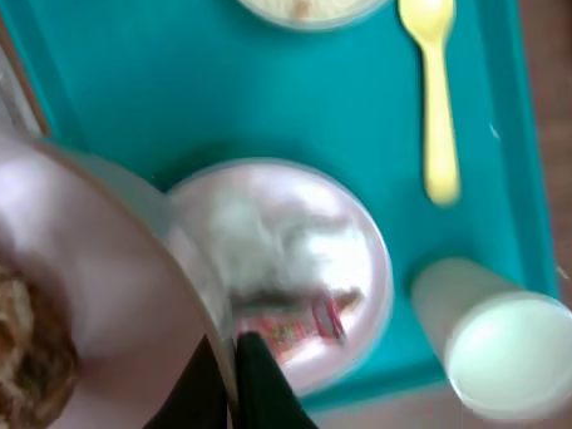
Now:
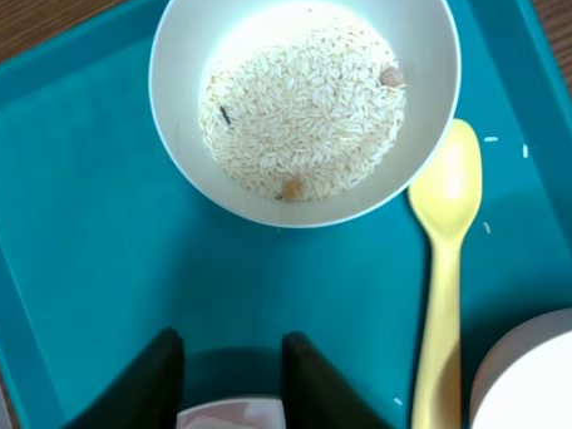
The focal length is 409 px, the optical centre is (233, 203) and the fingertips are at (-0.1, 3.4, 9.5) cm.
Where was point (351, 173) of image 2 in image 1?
out of view
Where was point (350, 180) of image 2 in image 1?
[346, 2]
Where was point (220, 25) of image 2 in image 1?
out of view
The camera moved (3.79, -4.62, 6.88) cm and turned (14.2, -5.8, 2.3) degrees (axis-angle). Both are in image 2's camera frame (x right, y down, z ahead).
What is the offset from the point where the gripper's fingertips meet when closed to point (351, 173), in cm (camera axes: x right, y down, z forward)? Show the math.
In image 1: out of view, so can't triangulate
Depth by eye ≈ 18.3 cm
Right of the camera = (x - centre x) × depth / focal length = (351 - 233) × 18.3 / 409 = 5.3 cm
Down from the camera = (y - centre y) × depth / focal length = (173 - 203) × 18.3 / 409 = -1.3 cm
Offset = (right, down, depth) - fingertips = (5.3, -1.3, 18.3) - (-0.1, 3.4, 9.5) = (5.4, -4.7, 8.8) cm
Would the fingertips close on that exact spot? no
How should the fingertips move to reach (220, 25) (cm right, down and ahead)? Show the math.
In image 1: out of view, so can't triangulate
Depth by eye ≈ 18.6 cm
Right of the camera = (x - centre x) × depth / focal length = (220 - 233) × 18.6 / 409 = -0.6 cm
Down from the camera = (y - centre y) × depth / focal length = (25 - 203) × 18.6 / 409 = -8.1 cm
Offset = (right, down, depth) - fingertips = (-0.6, -8.1, 18.6) - (-0.1, 3.4, 9.5) = (-0.5, -11.5, 9.1) cm
Would the fingertips close on that exact spot? no
